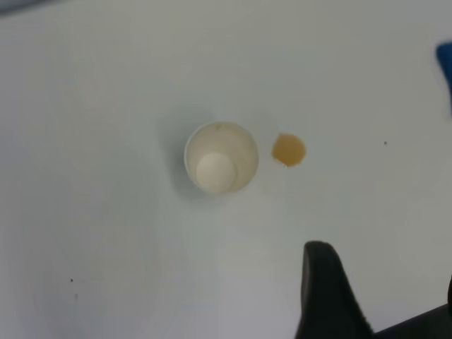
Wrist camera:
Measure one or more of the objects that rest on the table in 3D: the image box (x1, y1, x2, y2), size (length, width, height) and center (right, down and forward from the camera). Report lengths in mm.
- white paper cup: [184, 121, 258, 194]; [91, 82, 83]; [-9, -13, 580] mm

